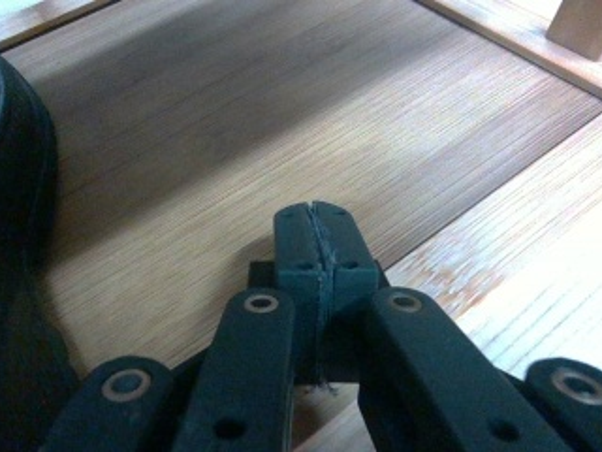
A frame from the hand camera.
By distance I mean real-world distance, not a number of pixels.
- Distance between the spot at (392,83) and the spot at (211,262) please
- 0.09 m
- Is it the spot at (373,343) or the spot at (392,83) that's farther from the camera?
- the spot at (392,83)
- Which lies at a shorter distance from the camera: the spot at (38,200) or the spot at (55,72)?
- the spot at (38,200)
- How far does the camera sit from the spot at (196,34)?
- 0.18 m
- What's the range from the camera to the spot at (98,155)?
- 0.14 m
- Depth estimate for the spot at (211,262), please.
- 0.12 m
